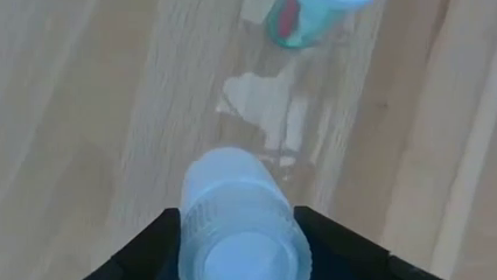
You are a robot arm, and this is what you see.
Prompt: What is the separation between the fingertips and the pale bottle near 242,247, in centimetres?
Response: 2.6

